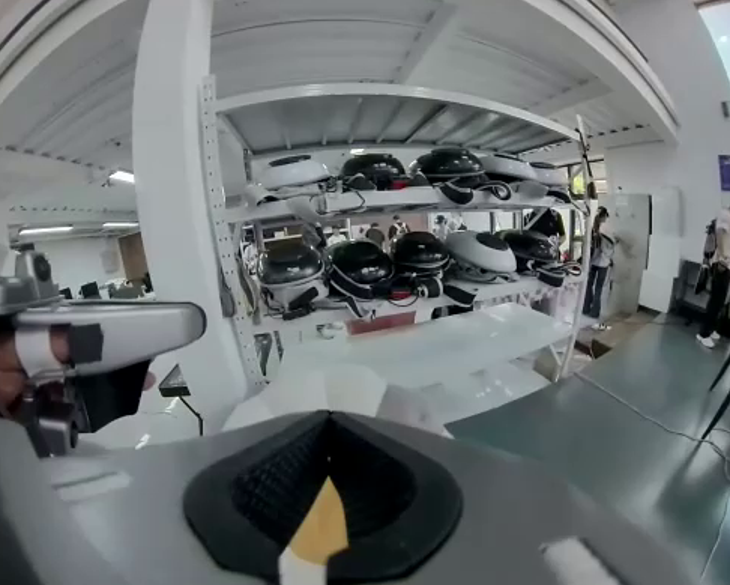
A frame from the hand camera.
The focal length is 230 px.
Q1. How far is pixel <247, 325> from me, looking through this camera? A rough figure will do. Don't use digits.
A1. seventy-eight centimetres

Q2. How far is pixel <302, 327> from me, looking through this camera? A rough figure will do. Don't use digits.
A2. eighty-two centimetres

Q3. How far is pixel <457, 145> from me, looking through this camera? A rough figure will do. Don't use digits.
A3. one hundred thirty-six centimetres

